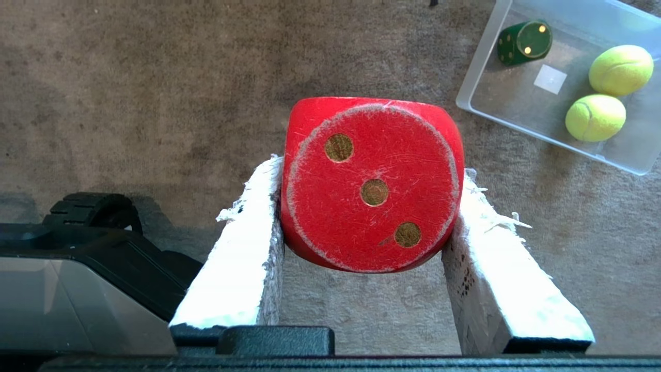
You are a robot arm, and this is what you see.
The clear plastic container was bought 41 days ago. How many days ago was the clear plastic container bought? It was bought 41 days ago.
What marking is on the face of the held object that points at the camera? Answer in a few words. Three dots in a diagonal line
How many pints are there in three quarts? There are six pints in three quarts.
Tell me the distance from the viewpoint to the carpet near (154, 103). 49.3 cm, roughly.
Give me the range from the camera to the spot at (482, 27). Roughly 46.8 cm from the viewpoint.
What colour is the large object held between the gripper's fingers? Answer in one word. Red
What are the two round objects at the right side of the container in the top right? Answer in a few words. Tennis balls
